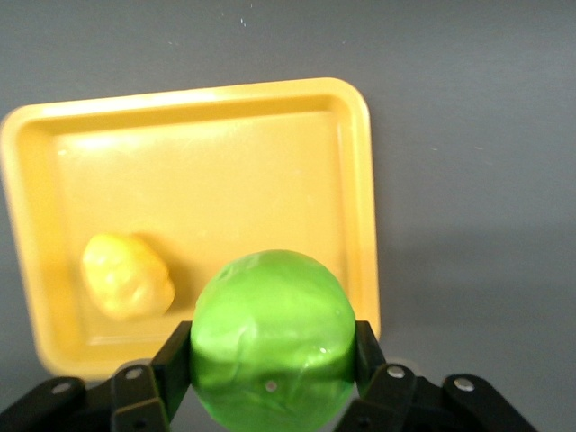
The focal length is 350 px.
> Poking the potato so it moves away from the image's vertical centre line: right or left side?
Right
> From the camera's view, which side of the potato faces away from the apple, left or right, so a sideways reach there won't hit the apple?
Left
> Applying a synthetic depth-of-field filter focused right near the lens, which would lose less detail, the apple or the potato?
The apple
